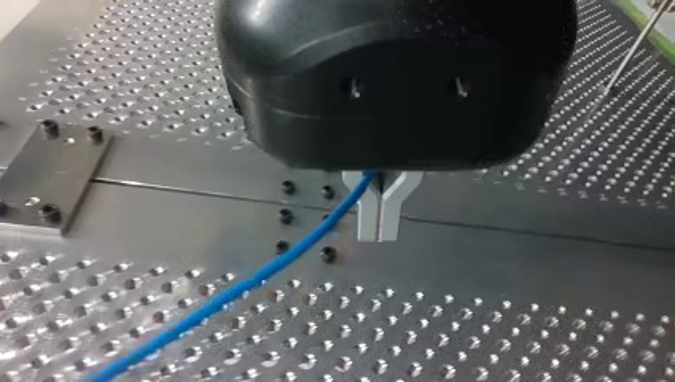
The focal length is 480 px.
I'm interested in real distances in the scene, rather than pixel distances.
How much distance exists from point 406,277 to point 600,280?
0.15m

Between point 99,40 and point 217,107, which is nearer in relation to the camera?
point 217,107

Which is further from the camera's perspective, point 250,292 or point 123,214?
point 123,214

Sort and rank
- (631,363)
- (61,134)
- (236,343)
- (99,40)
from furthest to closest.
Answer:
(99,40) > (61,134) > (631,363) > (236,343)

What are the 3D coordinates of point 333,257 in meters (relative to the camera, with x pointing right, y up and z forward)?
(-0.006, -0.033, 0.315)

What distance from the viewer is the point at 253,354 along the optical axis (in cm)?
25.9

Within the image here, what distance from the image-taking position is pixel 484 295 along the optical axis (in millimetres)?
320

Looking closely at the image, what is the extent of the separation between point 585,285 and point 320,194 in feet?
0.66

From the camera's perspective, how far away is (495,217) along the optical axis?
0.38 meters

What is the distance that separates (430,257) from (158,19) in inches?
14.57

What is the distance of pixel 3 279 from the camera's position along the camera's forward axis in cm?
26.1

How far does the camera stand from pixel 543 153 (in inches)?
18.05

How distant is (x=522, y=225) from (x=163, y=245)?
0.867ft

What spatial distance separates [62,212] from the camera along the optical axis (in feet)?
0.97

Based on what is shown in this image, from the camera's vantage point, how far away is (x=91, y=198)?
312 millimetres

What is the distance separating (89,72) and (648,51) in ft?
2.44

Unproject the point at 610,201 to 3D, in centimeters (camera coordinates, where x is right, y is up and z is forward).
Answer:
(23.4, 0.4, 42.5)

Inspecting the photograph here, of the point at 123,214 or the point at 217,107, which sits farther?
the point at 217,107

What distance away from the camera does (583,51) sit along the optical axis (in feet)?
2.19

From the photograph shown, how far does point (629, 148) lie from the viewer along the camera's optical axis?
498mm

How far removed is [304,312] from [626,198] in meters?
0.32

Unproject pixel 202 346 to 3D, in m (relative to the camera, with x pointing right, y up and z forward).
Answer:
(-0.074, -0.074, 0.257)

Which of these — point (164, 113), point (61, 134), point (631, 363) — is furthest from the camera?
point (164, 113)
